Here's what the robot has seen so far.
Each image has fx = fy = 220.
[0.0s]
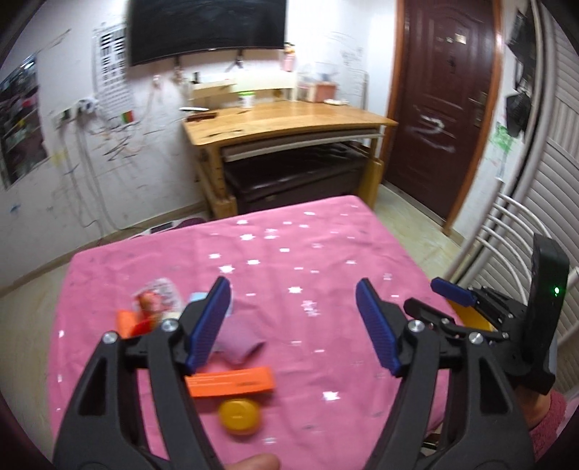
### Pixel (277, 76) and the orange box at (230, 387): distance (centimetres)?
160.7

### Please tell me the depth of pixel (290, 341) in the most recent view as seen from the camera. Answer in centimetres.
21.8

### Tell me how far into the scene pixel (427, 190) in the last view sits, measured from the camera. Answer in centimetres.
164.4

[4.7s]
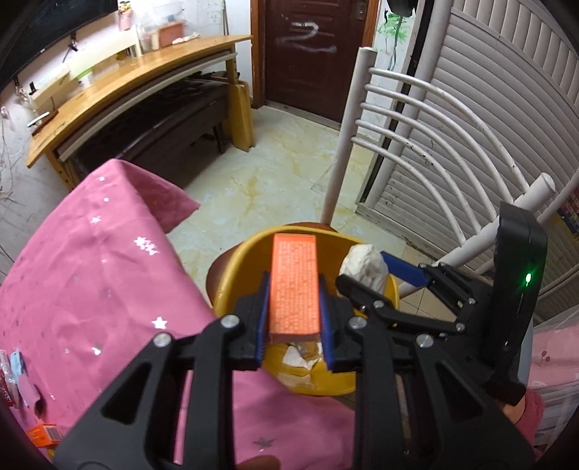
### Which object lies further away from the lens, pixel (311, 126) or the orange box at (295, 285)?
pixel (311, 126)

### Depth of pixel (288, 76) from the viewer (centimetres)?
144.8

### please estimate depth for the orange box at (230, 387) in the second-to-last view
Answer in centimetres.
15.4

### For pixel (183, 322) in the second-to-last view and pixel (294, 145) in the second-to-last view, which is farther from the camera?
pixel (294, 145) in the second-to-last view

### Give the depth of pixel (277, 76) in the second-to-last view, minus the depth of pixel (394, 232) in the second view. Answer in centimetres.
19.5

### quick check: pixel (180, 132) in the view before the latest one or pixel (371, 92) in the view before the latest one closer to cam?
pixel (180, 132) in the view before the latest one

